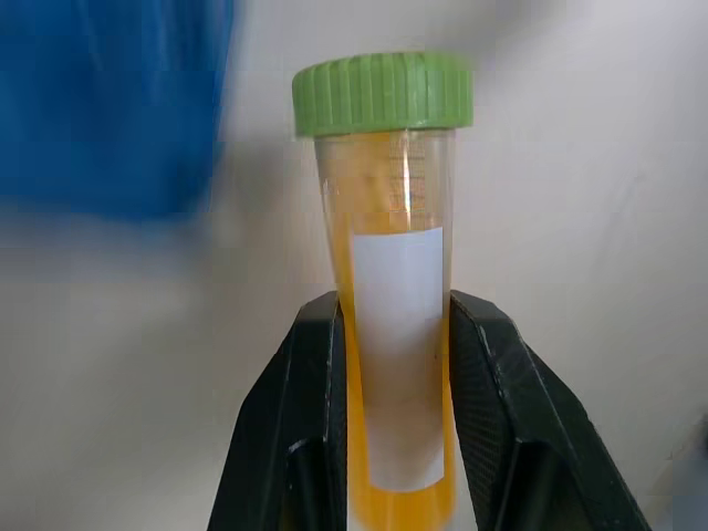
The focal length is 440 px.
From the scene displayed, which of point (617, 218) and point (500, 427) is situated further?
point (617, 218)

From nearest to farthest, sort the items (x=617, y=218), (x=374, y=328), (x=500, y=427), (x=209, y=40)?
(x=500, y=427) → (x=374, y=328) → (x=209, y=40) → (x=617, y=218)

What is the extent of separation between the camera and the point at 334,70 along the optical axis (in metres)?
0.072

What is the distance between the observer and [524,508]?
0.062 metres

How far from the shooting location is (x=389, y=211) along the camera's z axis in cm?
7.9

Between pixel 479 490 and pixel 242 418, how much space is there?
0.040 m

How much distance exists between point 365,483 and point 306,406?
0.043 meters

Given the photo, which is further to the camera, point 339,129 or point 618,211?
point 618,211

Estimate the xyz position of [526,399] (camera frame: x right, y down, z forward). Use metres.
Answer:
(0.025, 0.019, 0.063)

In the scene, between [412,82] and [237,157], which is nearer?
[412,82]

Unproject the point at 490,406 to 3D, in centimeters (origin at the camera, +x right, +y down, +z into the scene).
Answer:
(2.1, 2.1, 6.6)

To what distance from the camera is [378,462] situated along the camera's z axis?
0.093 m

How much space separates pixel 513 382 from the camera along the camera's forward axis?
65 mm

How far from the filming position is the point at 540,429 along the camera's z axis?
6.0cm

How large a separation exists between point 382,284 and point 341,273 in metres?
0.010

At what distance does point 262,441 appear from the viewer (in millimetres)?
60

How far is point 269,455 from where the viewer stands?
59 mm

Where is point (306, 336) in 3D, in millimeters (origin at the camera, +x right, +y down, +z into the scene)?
(-8, 12, 76)

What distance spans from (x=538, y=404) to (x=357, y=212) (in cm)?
4.3

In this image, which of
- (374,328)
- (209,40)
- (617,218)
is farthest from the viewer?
(617,218)

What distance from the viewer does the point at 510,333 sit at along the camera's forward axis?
7.4 centimetres

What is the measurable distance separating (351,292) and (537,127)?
10.5 cm

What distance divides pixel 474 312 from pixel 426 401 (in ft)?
0.072
